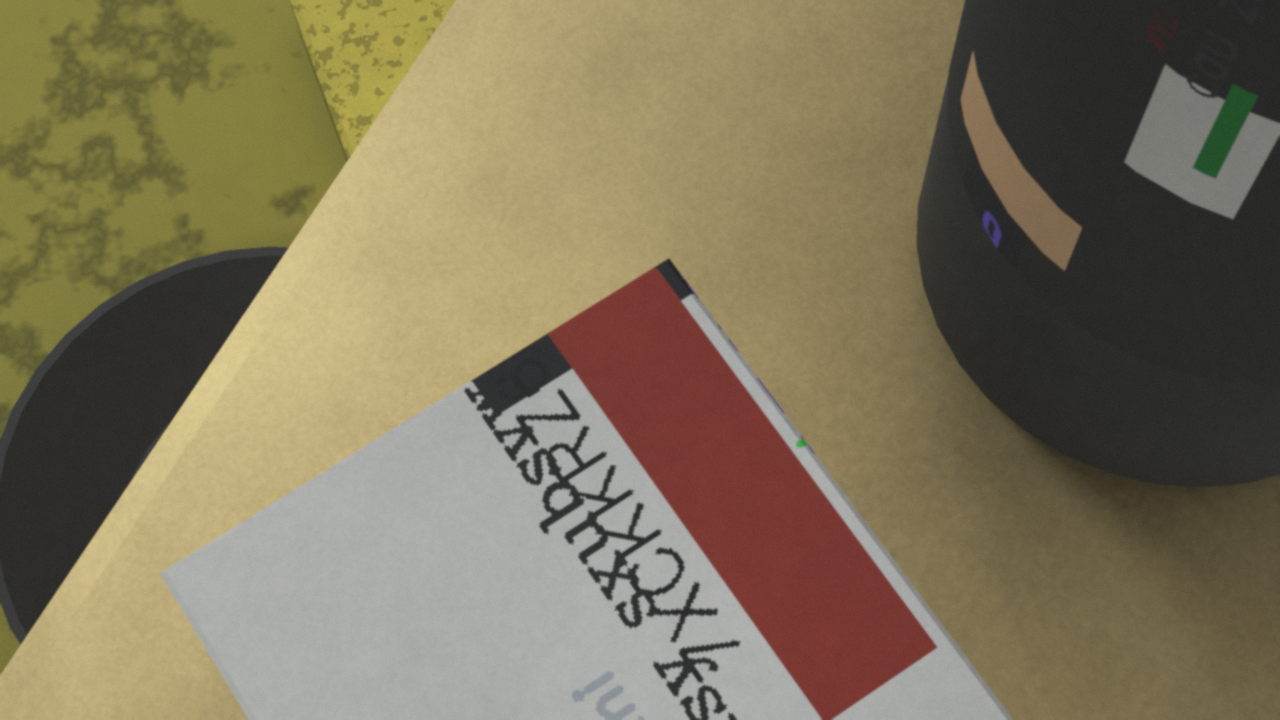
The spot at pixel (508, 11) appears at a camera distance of 33.6 cm.
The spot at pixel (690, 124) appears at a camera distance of 32.8 cm.
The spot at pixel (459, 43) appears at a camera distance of 33.4 cm.
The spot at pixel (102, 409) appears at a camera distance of 63.6 cm.
